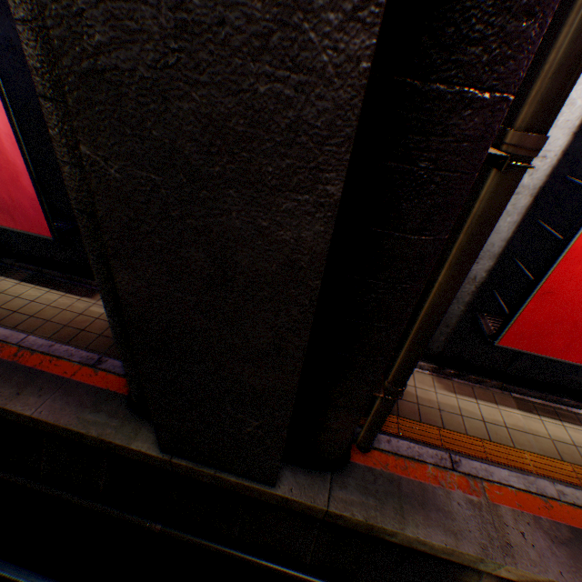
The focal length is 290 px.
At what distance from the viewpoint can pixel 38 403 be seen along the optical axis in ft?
13.1

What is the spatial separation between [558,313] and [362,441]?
3010 mm

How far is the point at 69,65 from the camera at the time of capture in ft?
4.70

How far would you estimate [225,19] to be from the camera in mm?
1205

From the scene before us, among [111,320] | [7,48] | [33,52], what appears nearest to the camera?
[33,52]

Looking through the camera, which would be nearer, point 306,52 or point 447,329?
point 306,52

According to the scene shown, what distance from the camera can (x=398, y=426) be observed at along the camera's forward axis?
14.4ft

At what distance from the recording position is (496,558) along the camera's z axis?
325 cm

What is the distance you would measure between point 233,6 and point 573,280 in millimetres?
4342

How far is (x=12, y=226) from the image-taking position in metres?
4.96

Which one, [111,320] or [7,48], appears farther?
[7,48]

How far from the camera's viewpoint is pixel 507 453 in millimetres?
4254

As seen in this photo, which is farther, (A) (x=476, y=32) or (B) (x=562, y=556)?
(B) (x=562, y=556)

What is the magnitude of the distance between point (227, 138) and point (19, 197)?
5090 millimetres

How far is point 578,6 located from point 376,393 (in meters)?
3.22

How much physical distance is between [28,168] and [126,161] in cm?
406

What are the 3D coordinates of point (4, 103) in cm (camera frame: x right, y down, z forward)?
(-375, -245, 380)

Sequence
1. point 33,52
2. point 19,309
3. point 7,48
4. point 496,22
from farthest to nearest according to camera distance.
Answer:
point 19,309
point 7,48
point 33,52
point 496,22

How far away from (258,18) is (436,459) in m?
4.99

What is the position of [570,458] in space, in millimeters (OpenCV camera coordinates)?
(4155, 2493, 4324)

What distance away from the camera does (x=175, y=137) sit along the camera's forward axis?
1.51 meters

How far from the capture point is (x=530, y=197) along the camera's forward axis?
12.0 feet

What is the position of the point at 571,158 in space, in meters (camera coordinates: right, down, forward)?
(3.23, -1.52, 3.35)
